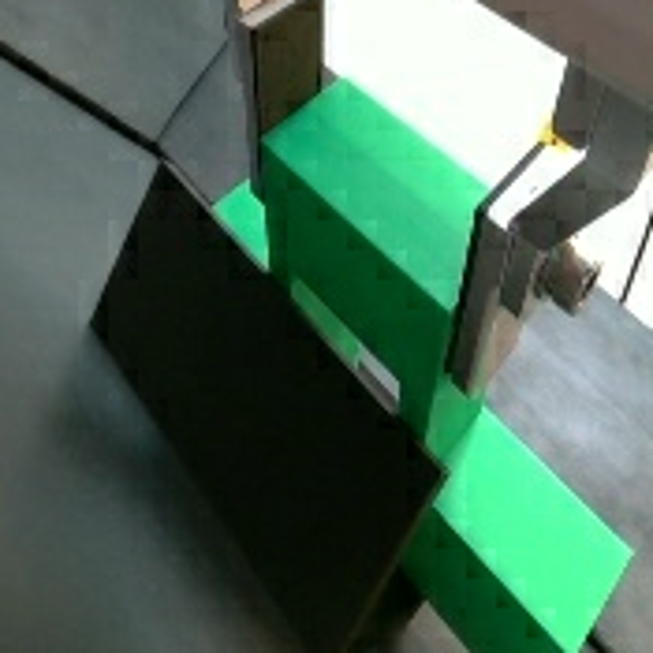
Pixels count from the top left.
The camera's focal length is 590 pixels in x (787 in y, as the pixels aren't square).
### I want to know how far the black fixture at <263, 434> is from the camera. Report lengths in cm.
Roughly 16.0 cm.

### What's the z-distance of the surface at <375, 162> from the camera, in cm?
Approximately 14.9 cm.

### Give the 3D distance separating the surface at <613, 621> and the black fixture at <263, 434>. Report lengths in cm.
Best guess: 26.3 cm.

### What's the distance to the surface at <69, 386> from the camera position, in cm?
Estimated at 16.1 cm.

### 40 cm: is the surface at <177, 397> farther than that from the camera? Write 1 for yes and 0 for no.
0

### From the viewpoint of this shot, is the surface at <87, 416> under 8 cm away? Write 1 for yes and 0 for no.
0

